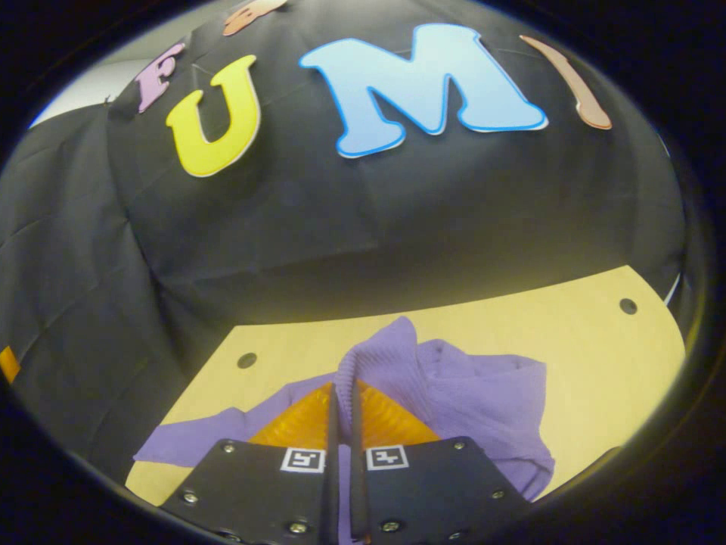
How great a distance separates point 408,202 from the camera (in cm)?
39.9

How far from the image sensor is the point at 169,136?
365mm

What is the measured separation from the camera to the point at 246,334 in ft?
1.935

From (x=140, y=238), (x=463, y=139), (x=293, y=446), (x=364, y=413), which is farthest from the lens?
(x=140, y=238)

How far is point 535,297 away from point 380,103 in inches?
20.01

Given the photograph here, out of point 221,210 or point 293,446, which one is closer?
point 293,446

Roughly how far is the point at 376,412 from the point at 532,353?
35.8 centimetres

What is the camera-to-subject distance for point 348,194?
0.409 m

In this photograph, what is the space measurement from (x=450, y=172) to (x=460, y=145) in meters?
0.058

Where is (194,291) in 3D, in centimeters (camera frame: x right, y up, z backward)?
(-51.8, -6.2, -62.3)

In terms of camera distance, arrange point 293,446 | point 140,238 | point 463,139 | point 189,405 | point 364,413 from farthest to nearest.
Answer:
point 140,238, point 189,405, point 463,139, point 364,413, point 293,446

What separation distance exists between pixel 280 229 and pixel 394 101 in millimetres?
354

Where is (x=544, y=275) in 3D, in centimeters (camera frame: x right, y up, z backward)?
(40.2, -0.5, -42.7)

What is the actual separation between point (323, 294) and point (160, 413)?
3.346ft

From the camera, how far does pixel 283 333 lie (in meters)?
0.554

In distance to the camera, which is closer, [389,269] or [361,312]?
[389,269]

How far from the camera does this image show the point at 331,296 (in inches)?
21.51

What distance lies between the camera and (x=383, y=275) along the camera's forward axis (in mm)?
492

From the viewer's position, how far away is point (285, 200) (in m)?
0.436

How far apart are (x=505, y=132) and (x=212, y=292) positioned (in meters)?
0.812

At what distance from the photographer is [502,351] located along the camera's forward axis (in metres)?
0.344

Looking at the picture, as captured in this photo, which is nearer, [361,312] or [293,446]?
[293,446]

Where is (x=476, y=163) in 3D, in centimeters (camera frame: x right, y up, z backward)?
(19.1, 20.2, -33.4)
